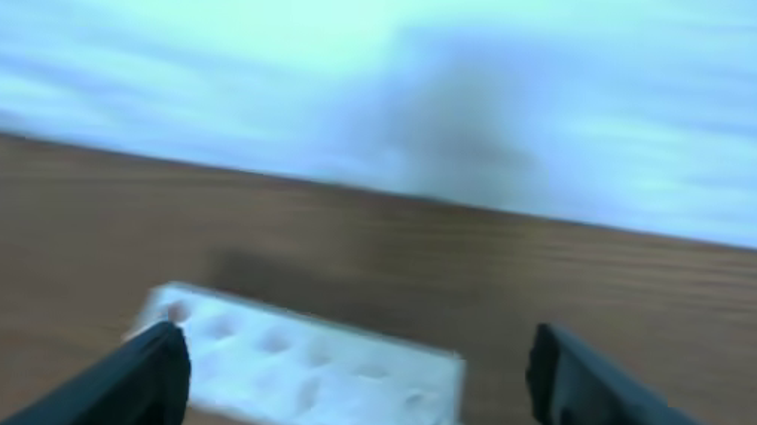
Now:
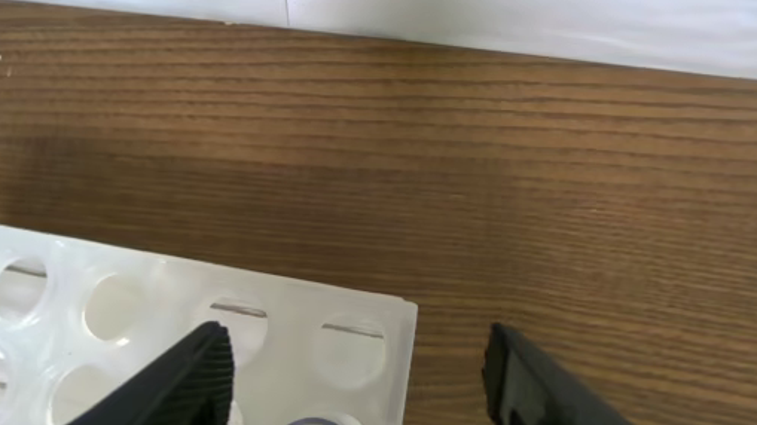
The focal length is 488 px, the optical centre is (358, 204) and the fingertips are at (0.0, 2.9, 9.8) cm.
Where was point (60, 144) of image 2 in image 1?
[244, 258]
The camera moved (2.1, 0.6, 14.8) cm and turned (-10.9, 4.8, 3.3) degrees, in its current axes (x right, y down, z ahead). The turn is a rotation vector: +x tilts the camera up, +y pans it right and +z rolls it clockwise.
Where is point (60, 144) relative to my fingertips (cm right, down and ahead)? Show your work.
Same point in image 1: (244, 258)
Lens distortion: small
With the camera's turn undone = (244, 258) rotated by (10.9, -4.8, -3.3) degrees = (201, 173)
Disparity in x = 201 - 60 = 141 px
Pixels from centre = 201 - 358 = -157 px
Depth = (focal length * move right - pixels from centre * move ahead) / disparity = (488 * 2.1 - (-157) * 14.8) / 141 = (1024.8 - (-2323.6)) / 141 = 3348.4 / 141 = 23.7 cm
Right of the camera ≈ -14.7 cm
Down from the camera ≈ -2.9 cm
From the fingertips = (right, down, depth) - fingertips = (-14.7, -2.9, 23.7) - (0.0, 2.9, 9.8) = (-14.7, -5.8, 13.9) cm
Between the fingers? no
